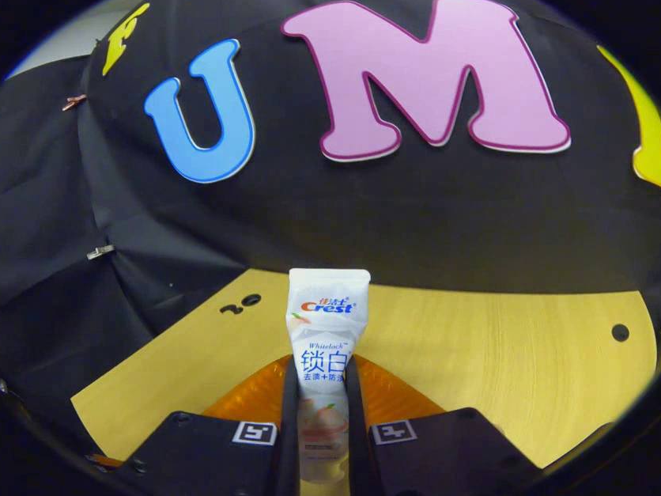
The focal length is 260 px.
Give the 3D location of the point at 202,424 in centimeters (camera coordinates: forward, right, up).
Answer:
(5.7, -4.2, -6.8)

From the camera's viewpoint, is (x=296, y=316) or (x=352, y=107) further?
(x=352, y=107)

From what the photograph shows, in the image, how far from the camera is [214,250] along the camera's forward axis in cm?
70.5

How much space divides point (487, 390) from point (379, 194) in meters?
0.39

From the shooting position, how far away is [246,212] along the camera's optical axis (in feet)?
1.77

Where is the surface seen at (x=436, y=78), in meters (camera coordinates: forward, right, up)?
(0.235, 0.141, 0.245)

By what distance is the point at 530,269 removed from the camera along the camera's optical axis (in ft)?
1.21

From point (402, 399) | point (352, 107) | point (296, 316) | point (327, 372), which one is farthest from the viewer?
point (352, 107)

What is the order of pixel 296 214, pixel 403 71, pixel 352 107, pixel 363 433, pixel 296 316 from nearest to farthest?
pixel 363 433 < pixel 296 316 < pixel 403 71 < pixel 352 107 < pixel 296 214

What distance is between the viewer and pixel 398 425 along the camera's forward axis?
0.205 feet

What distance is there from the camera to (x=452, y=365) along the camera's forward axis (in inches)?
12.77

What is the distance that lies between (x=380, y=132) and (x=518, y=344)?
44.1cm

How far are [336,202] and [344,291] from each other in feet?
1.04

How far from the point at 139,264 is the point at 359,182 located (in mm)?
815

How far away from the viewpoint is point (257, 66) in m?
0.29

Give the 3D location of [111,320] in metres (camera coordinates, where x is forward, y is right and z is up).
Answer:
(0.653, -0.822, -0.319)

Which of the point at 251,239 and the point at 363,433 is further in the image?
the point at 251,239

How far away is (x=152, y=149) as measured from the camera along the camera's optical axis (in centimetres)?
48.7

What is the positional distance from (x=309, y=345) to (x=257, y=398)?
0.147 feet

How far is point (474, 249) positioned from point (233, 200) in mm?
501

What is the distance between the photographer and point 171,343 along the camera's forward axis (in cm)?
46.2

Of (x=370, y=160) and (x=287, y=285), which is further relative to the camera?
(x=287, y=285)

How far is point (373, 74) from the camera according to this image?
0.852 feet
